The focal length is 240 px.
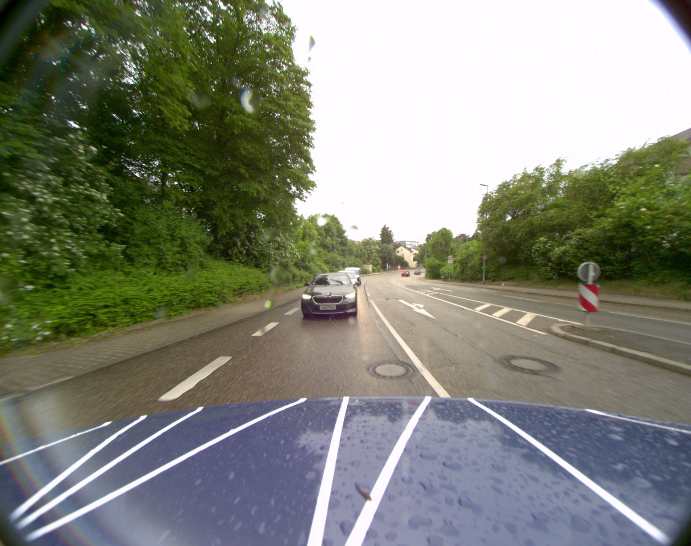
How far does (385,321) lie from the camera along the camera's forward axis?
322 inches

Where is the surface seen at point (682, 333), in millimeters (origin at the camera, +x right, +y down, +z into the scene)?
(8550, 1475, 6185)

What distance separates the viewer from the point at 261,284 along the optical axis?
12.9 meters

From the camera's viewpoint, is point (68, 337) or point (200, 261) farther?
point (200, 261)

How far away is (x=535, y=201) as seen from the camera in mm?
18566

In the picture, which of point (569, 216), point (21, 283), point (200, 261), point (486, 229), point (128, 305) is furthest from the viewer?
point (486, 229)

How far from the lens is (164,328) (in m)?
6.98

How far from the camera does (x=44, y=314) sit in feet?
16.1

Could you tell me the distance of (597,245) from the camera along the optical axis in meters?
13.4

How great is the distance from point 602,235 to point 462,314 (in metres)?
11.8

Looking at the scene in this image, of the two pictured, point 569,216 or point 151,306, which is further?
point 569,216

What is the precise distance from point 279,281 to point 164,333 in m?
9.00

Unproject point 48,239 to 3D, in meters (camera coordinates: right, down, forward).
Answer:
(-6.36, -0.77, 5.17)

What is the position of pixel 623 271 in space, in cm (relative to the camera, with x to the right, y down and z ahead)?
(1484, -21, 1301)

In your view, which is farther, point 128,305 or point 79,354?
point 128,305

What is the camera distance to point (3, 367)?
424cm

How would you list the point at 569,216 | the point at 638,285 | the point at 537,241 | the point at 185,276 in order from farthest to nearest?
the point at 537,241 > the point at 569,216 > the point at 638,285 > the point at 185,276

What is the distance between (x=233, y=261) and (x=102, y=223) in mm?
6865

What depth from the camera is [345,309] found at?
766 centimetres

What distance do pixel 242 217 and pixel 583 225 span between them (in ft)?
65.9

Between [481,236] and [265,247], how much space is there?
772 inches

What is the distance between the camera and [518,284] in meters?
20.4

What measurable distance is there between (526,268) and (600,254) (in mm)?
6931
